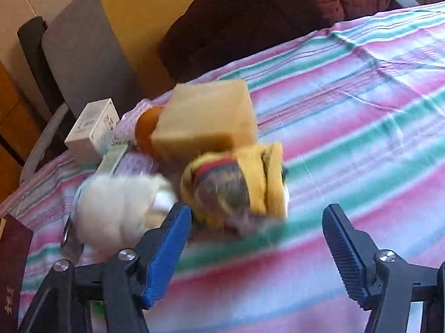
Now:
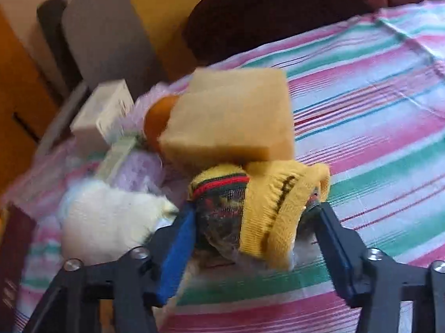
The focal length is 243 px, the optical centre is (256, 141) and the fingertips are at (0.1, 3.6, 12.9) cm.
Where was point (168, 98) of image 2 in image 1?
[154, 108]
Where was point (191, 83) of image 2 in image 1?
[173, 95]
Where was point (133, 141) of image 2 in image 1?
[125, 146]
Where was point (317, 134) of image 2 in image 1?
[276, 131]
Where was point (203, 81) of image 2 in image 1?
[183, 93]
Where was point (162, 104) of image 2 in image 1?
[150, 113]
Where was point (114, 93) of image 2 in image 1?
[102, 109]
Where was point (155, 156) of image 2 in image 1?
[146, 155]
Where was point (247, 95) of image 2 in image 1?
[218, 101]
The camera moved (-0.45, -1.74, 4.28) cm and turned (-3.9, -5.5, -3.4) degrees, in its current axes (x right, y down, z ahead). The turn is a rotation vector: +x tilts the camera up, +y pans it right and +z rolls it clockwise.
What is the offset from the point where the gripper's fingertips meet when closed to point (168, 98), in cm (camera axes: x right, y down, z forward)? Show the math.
Same point in image 1: (154, 108)
Lens distortion: too large to triangulate
Depth ≈ 18.7 cm
Right of the camera ≈ -7.1 cm
Down from the camera ≈ -3.4 cm
Offset = (right, down, depth) - fingertips = (-7.1, -3.4, 18.7) - (0.1, 3.6, 12.9) = (-7.2, -7.0, 5.8) cm
If I closed now, would that point be between the fingertips? no
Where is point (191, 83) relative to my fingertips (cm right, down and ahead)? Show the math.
Same point in image 1: (173, 95)
Lens distortion: too large to triangulate
Depth ≈ 16.5 cm
Right of the camera ≈ -4.6 cm
Down from the camera ≈ -4.1 cm
Offset = (right, down, depth) - fingertips = (-4.6, -4.1, 16.5) - (0.1, 3.6, 12.9) = (-4.7, -7.7, 3.6) cm
If I closed now, would that point be between the fingertips? no
